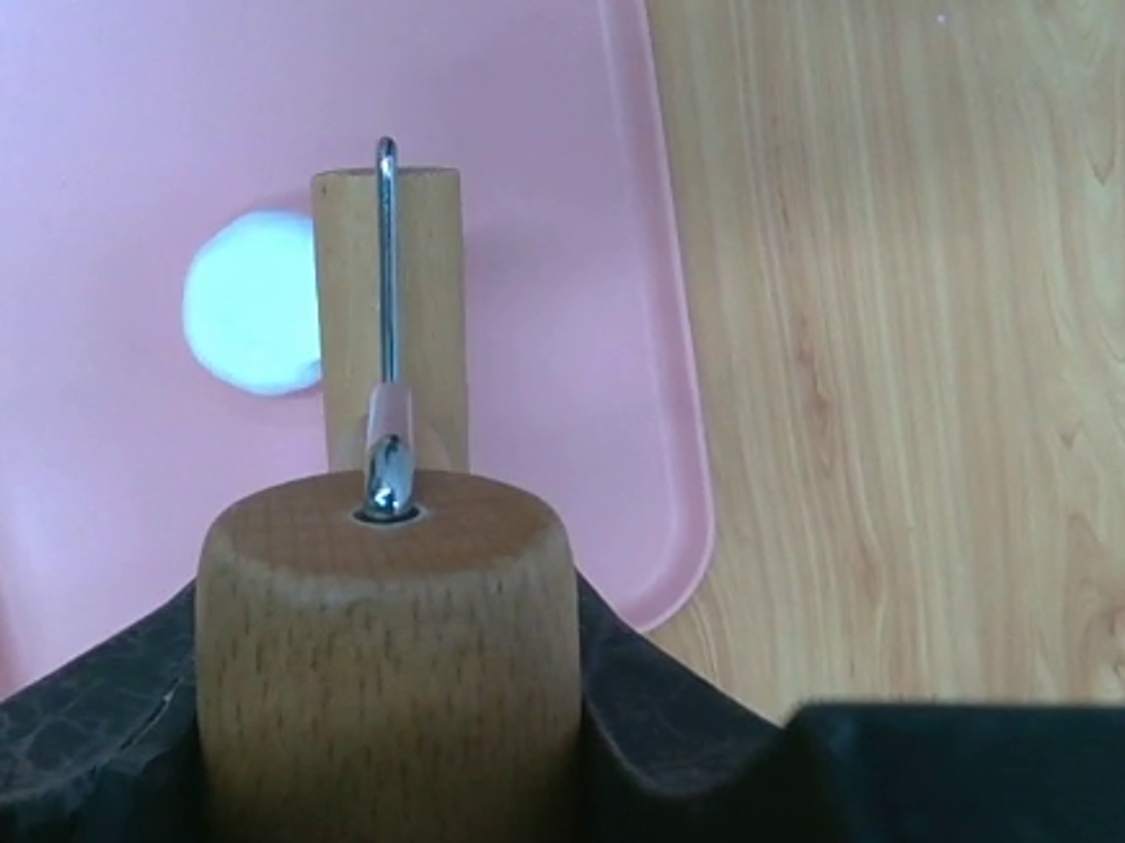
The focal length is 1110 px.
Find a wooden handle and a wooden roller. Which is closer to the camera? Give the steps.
Wooden handle: pixel (342, 192), depth ≈ 21.3 cm
Wooden roller: pixel (389, 650), depth ≈ 7.9 cm
Compare the depths: 7.9 < 21.3
Closer to the camera: wooden roller
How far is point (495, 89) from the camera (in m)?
0.320
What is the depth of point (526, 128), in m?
0.324
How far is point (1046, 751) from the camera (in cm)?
3.4
